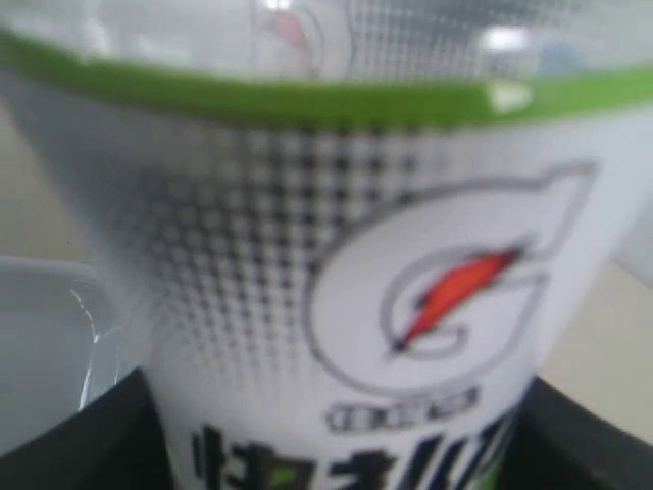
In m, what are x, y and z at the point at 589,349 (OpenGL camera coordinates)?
(0.135, -0.063, -0.261)

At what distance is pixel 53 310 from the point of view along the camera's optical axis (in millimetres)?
187

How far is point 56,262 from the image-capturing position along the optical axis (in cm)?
20.3

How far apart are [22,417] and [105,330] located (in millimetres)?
37

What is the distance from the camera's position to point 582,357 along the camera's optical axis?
10.00 inches

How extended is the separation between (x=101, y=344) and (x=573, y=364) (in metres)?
0.214

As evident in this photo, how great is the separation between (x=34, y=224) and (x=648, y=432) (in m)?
0.287

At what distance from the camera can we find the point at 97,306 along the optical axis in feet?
0.626

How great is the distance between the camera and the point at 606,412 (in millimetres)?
229

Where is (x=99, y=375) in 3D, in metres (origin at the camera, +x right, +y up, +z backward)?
(-0.076, -0.050, -0.171)

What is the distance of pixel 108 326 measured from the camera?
18.6 centimetres

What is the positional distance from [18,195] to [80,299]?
75 mm

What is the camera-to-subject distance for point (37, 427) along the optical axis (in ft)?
0.510

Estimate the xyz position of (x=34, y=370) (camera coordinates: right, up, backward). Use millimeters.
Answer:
(-97, -48, -169)

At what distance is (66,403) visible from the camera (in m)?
0.162

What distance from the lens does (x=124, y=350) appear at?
0.180 meters

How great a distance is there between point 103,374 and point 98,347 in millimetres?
12
